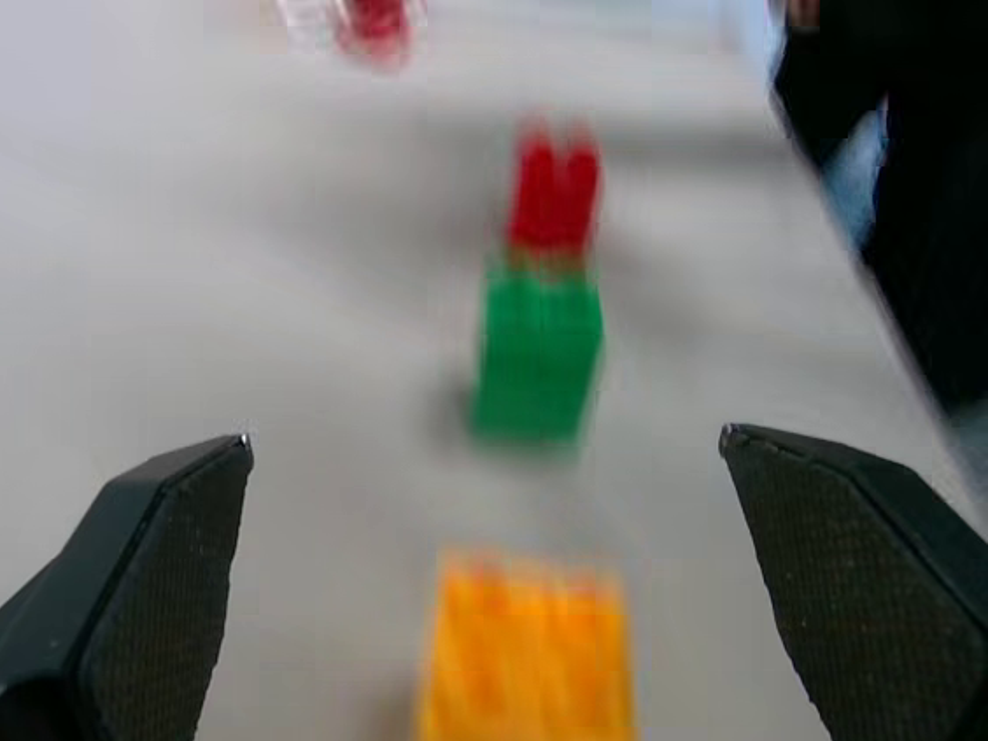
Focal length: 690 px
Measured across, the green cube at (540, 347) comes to 3.0 cm.
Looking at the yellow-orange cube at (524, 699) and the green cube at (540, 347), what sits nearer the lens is the yellow-orange cube.
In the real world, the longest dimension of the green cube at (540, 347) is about 4.6 cm.
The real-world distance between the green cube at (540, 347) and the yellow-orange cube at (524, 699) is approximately 9.2 cm.
